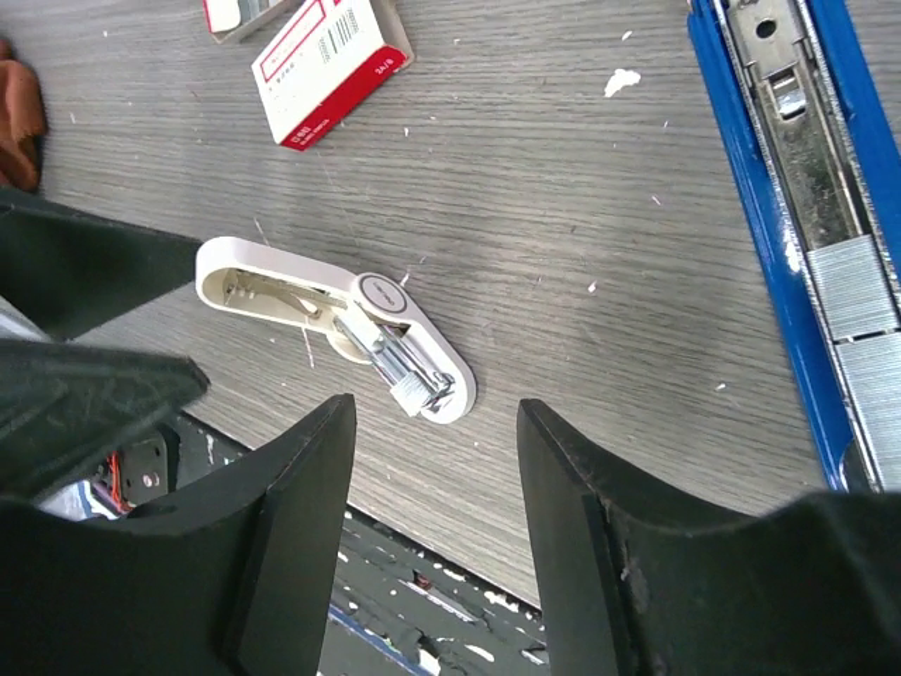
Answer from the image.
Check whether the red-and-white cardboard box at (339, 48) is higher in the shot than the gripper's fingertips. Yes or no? Yes.
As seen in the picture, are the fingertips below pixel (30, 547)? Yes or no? No.
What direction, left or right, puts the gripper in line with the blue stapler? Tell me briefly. Going by the photo, right.
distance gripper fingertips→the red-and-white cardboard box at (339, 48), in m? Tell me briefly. 0.142m away.
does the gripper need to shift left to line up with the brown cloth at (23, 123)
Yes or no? yes
